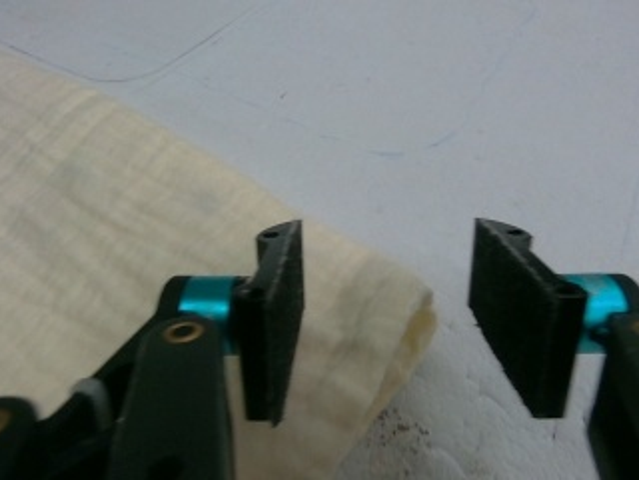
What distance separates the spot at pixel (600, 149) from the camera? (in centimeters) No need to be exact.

17cm

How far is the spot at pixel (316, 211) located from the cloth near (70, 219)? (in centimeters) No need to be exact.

8cm

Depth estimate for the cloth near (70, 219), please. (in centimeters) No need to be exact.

14cm

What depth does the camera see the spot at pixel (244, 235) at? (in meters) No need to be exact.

0.12m

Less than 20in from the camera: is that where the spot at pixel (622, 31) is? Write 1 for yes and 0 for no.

1

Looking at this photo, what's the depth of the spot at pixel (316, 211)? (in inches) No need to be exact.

6in

